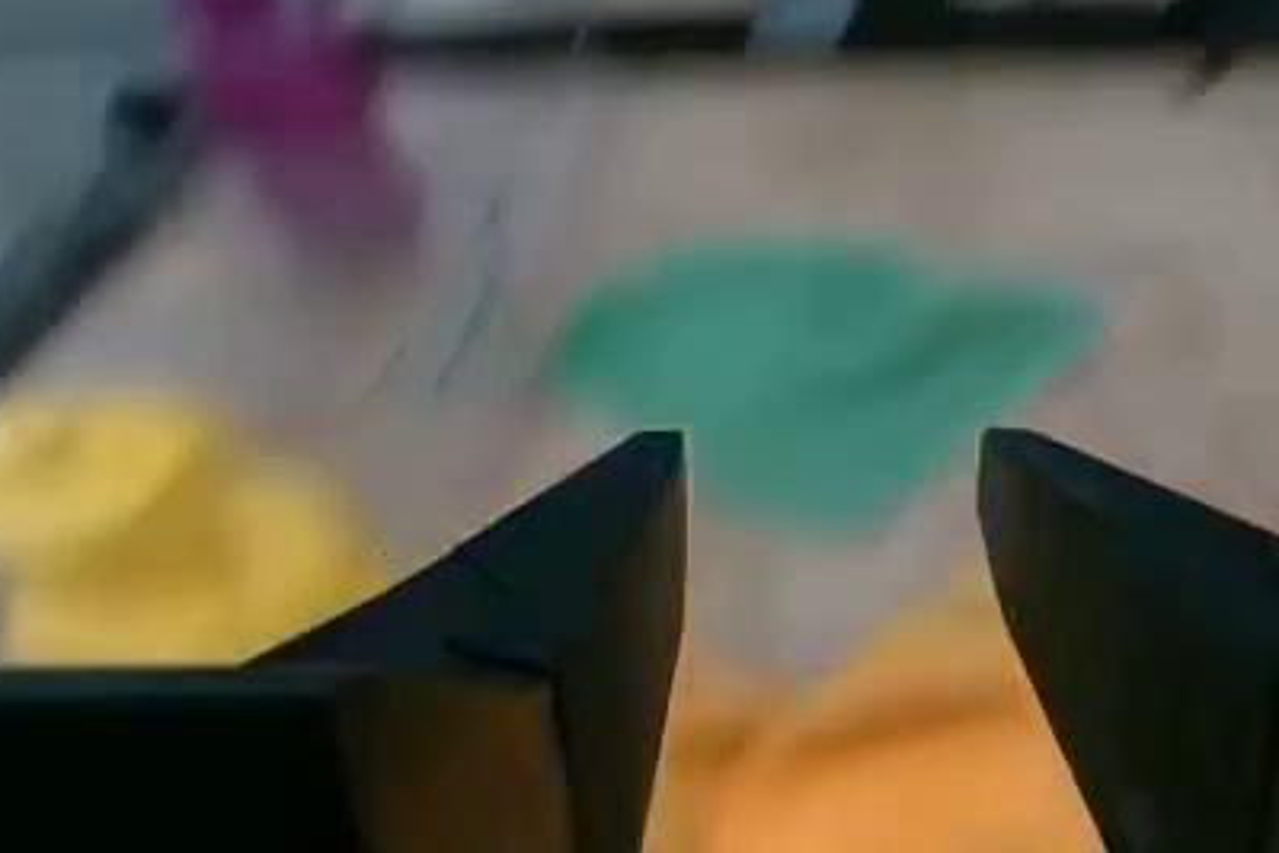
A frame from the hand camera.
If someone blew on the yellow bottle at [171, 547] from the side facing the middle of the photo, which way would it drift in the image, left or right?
Left.
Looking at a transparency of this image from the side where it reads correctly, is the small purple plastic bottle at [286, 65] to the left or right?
Left.
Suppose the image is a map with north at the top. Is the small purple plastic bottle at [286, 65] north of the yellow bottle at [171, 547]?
Yes.
